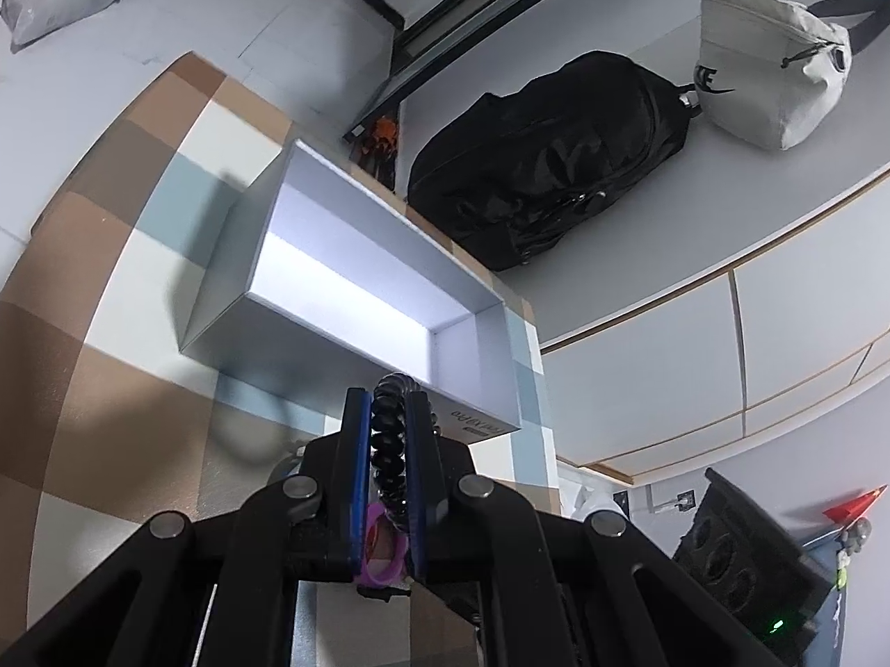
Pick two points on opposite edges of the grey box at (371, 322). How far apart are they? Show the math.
Actual size ≈ 11.4 cm
Endpoints: (331, 415), (414, 226)
Size in the image = √((414 − 331)² + (415 − 226)²) = 206 px
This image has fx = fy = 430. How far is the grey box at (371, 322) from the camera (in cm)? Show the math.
Depth = focal length × actual size / size in the image = 430 × 11.4 / 206 = 23.8 cm
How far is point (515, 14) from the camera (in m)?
0.794
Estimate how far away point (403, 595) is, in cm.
17.8
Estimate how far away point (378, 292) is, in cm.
28.4
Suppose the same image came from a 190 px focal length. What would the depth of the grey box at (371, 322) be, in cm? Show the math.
Depth = focal length × actual size / size in the image = 190 × 11.4 / 206 = 10.5 cm
